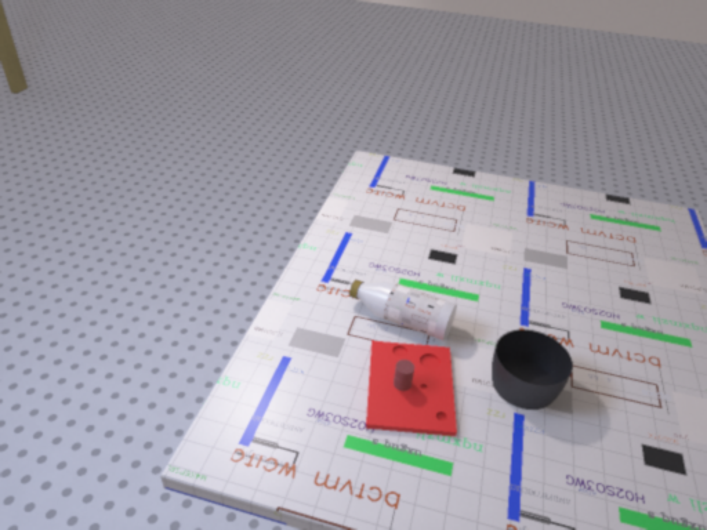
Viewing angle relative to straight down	52 degrees
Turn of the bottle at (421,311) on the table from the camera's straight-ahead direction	67 degrees
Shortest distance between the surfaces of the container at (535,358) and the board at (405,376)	5 centimetres
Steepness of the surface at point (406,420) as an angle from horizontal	1 degree
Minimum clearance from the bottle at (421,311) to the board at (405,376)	1 centimetre
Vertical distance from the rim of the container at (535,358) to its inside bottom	5 centimetres
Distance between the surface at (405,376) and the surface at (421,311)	12 centimetres
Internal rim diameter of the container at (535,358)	10 centimetres
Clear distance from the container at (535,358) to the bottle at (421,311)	7 centimetres
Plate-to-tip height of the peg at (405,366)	4 centimetres
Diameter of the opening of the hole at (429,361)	3 centimetres
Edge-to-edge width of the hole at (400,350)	2 centimetres
